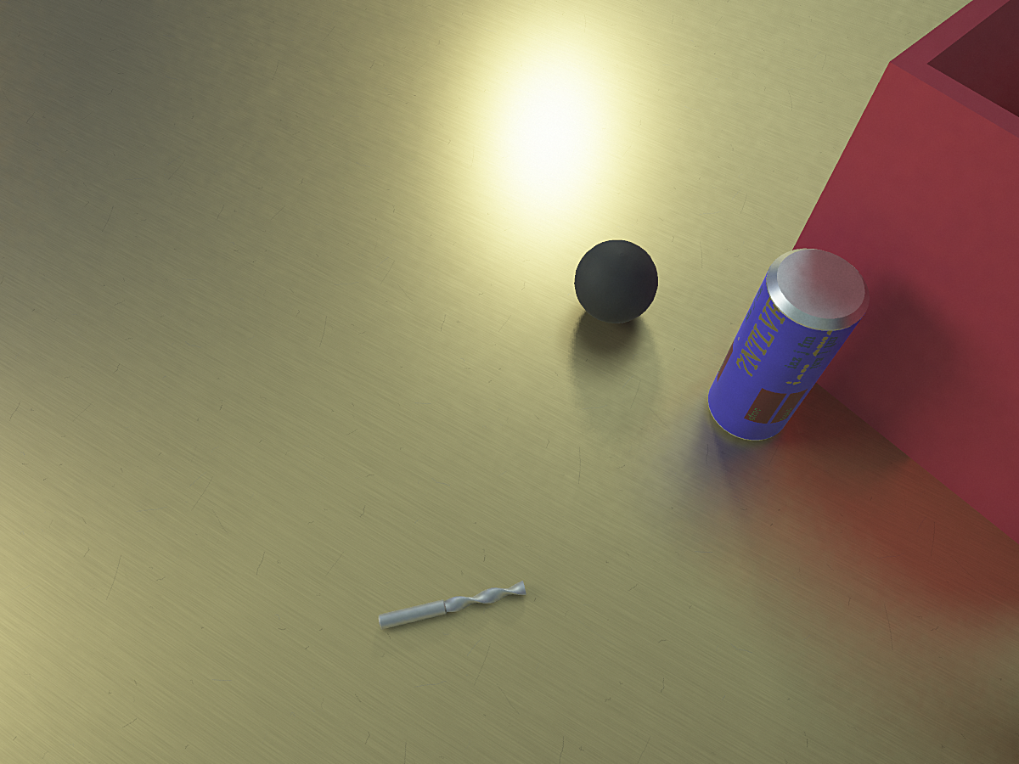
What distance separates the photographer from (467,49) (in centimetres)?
69.8

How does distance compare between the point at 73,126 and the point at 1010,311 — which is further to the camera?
the point at 73,126

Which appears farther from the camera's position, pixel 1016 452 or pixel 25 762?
pixel 1016 452

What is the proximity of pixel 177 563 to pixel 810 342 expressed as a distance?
375 millimetres

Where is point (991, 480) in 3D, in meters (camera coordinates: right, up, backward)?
(0.285, -0.058, -0.462)

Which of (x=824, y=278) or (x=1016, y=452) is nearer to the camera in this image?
(x=824, y=278)

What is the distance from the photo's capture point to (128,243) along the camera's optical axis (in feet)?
1.89

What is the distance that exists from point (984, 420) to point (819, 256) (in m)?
0.14

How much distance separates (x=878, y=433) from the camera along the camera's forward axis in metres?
0.51

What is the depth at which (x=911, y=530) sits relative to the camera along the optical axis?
0.48 meters

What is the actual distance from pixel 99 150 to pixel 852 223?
55.9 centimetres

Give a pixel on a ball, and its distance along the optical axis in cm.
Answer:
(616, 281), 50.6 cm

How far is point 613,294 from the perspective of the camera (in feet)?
1.67

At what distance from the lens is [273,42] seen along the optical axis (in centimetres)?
69.7

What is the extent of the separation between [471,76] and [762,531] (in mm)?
452

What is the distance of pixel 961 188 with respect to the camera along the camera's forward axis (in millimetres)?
370

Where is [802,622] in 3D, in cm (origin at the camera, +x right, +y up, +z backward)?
(16.8, -13.8, -44.8)

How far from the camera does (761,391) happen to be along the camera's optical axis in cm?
45.4
